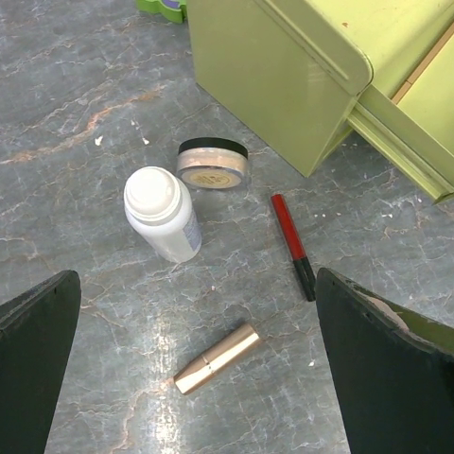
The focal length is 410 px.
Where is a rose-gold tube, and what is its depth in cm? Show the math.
Pixel: (218, 357)
Edge pixels: (176, 387), (254, 330)
Size in pixels = sqrt((254 - 176)^2 + (387 - 330)^2) = 97 px
Real size ≈ 7.9 cm
Distance = focal length * real size / size in pixels = 410 * 7.9 / 97 = 33.4 cm
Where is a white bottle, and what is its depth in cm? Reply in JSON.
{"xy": [163, 213], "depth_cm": 23.9}
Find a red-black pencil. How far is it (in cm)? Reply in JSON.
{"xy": [292, 244], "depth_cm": 36.3}
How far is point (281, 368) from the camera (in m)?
0.351
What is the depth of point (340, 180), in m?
0.384
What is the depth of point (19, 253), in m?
0.387
